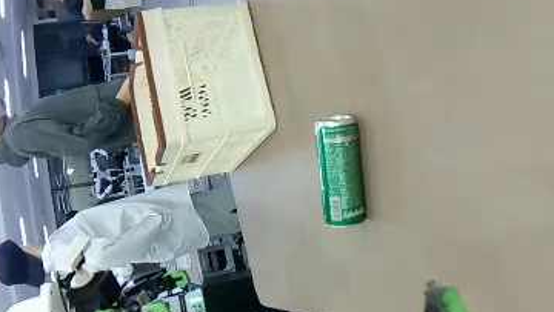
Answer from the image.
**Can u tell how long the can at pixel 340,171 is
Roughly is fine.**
Approx. 139 mm

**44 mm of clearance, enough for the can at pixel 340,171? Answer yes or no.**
No

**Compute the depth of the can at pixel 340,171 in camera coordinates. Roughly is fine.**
Approx. 674 mm

